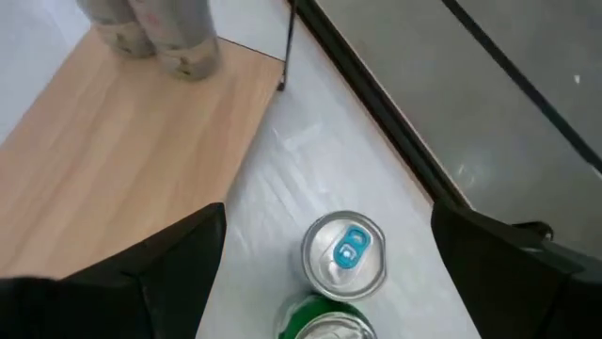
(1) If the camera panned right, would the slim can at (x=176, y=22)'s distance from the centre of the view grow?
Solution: Yes
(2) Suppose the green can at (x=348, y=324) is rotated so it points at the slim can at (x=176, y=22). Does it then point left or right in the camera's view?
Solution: Left
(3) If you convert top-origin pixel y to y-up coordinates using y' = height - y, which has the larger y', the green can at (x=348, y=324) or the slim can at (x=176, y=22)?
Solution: The slim can
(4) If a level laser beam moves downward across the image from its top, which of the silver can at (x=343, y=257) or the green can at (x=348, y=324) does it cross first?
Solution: The silver can
